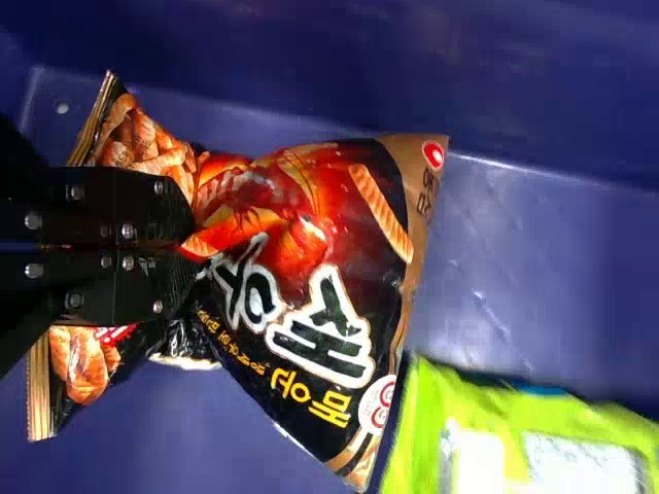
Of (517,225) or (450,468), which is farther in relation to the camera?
(517,225)

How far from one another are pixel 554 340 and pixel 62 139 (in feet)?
1.092

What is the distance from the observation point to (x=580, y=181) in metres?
0.276

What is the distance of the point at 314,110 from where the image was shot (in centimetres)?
24.7

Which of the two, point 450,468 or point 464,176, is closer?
point 450,468

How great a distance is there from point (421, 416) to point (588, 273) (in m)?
0.150

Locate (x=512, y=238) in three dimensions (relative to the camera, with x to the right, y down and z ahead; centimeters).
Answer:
(11.6, -0.4, 26.4)

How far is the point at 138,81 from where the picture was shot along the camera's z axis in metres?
0.245

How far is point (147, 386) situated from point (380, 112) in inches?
8.26

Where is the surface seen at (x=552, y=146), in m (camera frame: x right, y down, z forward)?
(0.133, -0.060, 0.245)

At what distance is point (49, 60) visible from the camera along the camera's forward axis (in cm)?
24.0

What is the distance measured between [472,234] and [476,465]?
0.133 meters

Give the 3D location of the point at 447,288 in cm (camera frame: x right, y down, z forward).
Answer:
(7.1, 2.8, 25.5)

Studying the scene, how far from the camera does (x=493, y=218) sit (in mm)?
264

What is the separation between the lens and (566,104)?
0.661 ft

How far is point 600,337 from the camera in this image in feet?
0.859

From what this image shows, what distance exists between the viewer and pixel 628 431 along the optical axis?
0.220 metres

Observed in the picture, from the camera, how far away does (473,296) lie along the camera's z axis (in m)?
0.256

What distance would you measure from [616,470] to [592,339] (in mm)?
79

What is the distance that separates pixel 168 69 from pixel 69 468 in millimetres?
233
